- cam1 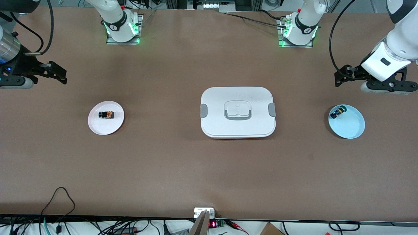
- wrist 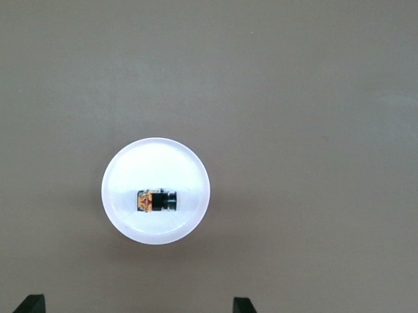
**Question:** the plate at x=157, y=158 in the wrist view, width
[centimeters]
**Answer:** 18.5 cm.

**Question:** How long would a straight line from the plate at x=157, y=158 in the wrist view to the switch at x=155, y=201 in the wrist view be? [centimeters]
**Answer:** 7.3 cm.

